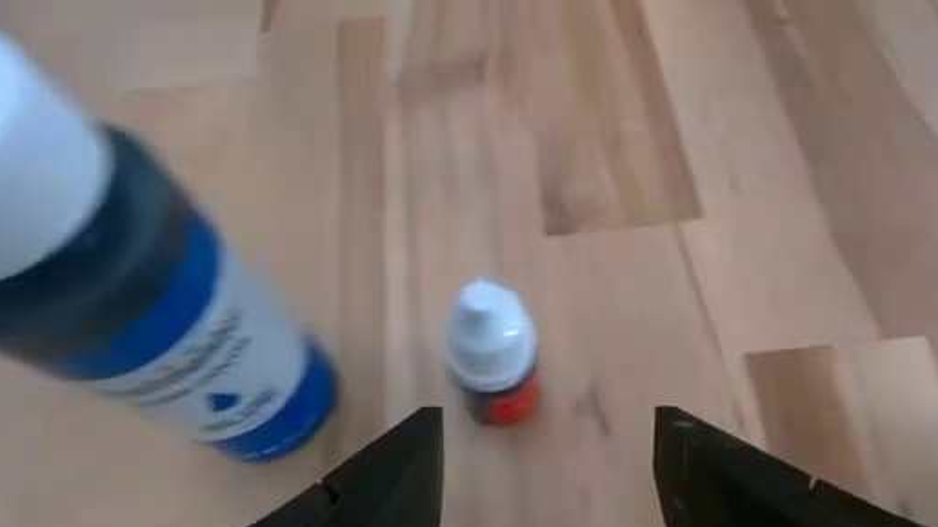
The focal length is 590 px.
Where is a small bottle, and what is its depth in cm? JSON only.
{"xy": [491, 326], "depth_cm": 10.6}
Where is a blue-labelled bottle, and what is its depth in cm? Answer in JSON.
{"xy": [75, 266], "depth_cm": 7.1}
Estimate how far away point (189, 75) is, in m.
0.197
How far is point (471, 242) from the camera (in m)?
0.162
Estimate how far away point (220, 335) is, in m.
0.095
